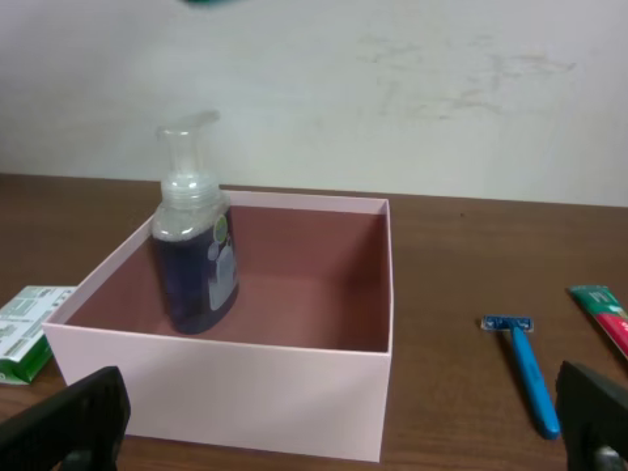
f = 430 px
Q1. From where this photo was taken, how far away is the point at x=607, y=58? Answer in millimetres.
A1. 500 mm

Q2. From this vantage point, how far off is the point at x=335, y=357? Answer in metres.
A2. 0.215 m

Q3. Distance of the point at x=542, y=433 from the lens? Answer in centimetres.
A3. 27.1 cm

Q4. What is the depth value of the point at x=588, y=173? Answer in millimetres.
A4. 571 mm

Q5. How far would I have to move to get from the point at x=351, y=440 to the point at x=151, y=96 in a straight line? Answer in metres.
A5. 0.540 m

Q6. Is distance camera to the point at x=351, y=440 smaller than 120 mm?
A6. No

